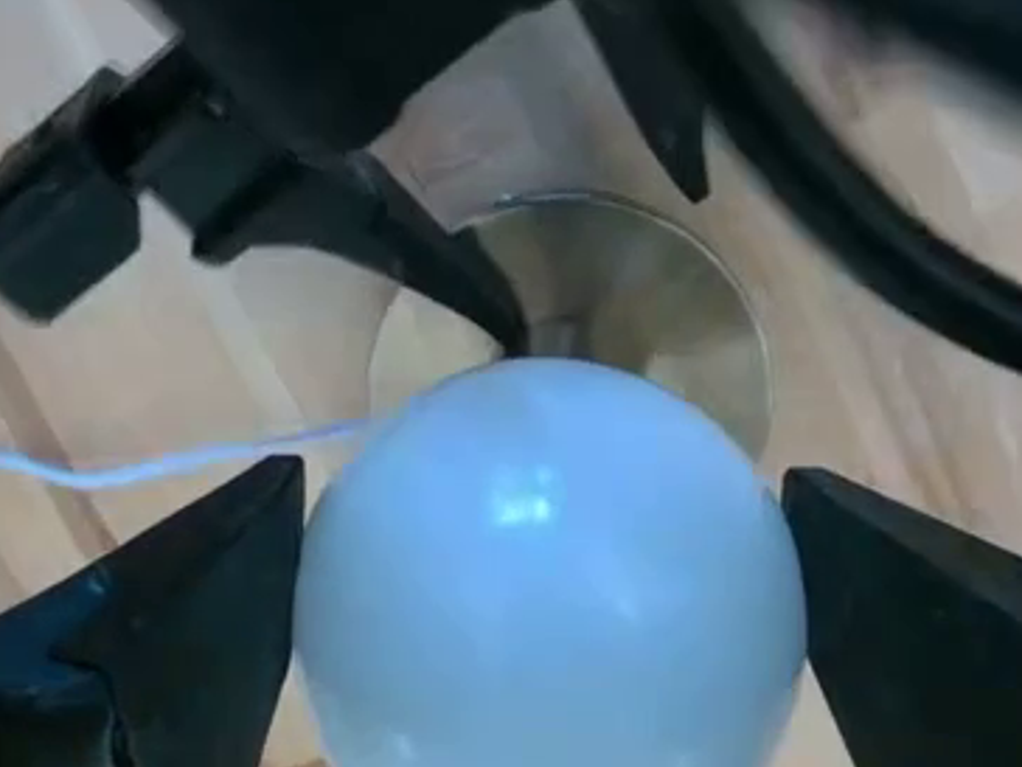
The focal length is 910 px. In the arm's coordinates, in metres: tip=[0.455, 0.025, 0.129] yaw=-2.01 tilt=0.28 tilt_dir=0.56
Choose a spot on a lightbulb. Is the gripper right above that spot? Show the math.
Lightbulb: at (537, 580)
Going straight down, the gripper lands at: (524, 507)
Offset right in the image ~ 0.005 m
Offset up in the image ~ 0.001 m
Image right, in the arm's axes = (cos(yaw), sin(yaw)) = (cos(-2.01), sin(-2.01)) = (-0.425, -0.905)
Image up, in the arm's axes = (-sin(yaw), cos(yaw)) = (0.905, -0.425)
Move = offset right * image right + offset up * image up = 0.005 * (-0.425, -0.905) + 0.001 * (0.905, -0.425) = (-0.001, -0.005) m
Goal = tip + move = (0.455, 0.025) + (-0.001, -0.005) = (0.454, 0.020) m
Distance to move = sqrt((-0.001)**2 + (-0.005)**2) = 0.005 m
Lined up (within 0.02 m)? 0.005 < 0.02, so yes
